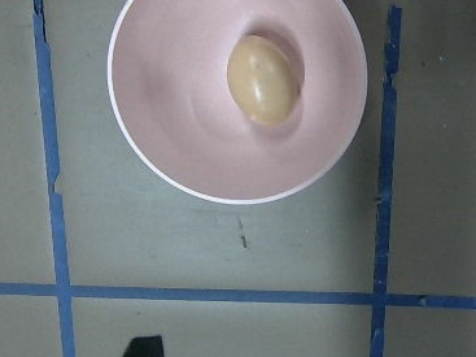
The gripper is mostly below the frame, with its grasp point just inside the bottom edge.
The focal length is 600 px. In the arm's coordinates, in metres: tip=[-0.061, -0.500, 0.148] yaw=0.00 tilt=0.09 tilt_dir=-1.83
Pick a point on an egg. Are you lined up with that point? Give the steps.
Egg: pixel (262, 83)
Spot straight below the gripper: (327, 164)
Offset right in the image ≈ -0.035 m
Offset up in the image ≈ 0.050 m
Image right, in the arm's axes = (cos(yaw), sin(yaw)) = (cos(0.00), sin(0.00)) = (1.000, 0.000)
Image up, in the arm's axes = (-sin(yaw), cos(yaw)) = (0.000, 1.000)
Move = offset right × image right + offset up × image up = -0.035 × (1.000, 0.000) + 0.050 × (0.000, 1.000) = (-0.035, 0.050) m
New position = tip + move = (-0.061, -0.500) + (-0.035, 0.050) = (-0.096, -0.450) m
Distance to move = √((-0.035)² + 0.050²) = 0.061 m
Lined up (within 0.02 m)? 0.061 ≥ 0.02, so no
